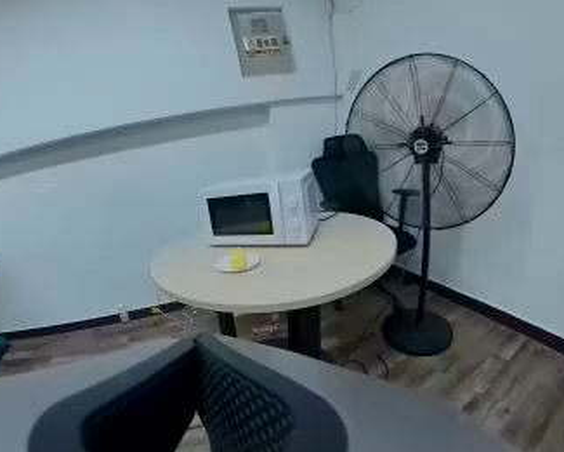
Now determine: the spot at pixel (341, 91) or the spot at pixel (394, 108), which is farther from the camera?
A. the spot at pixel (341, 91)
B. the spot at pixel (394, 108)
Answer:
A. the spot at pixel (341, 91)
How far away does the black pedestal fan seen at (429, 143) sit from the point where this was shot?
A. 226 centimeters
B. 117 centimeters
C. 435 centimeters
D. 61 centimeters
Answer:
B. 117 centimeters
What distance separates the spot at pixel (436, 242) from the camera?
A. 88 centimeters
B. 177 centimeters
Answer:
B. 177 centimeters
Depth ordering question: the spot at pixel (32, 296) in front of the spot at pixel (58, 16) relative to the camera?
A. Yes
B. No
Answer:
B. No
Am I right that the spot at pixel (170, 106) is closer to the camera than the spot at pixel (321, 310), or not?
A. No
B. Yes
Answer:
B. Yes
